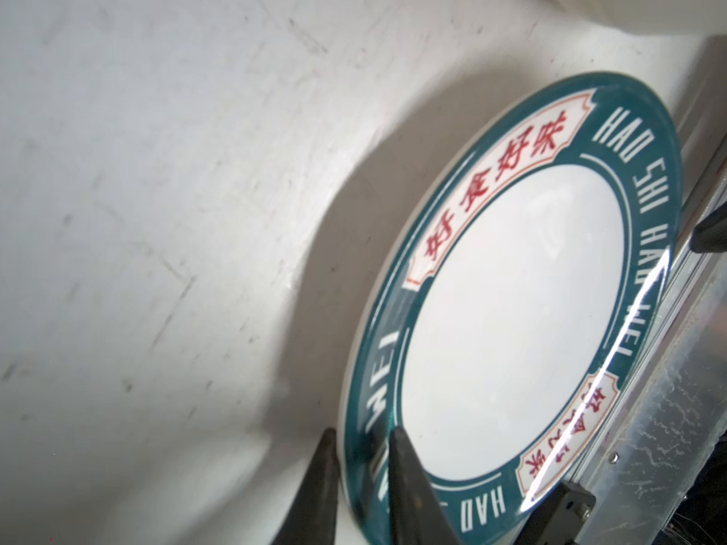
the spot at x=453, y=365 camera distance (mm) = 110
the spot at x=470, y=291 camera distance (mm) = 103
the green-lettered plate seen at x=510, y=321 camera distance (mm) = 120
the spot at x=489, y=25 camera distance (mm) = 79
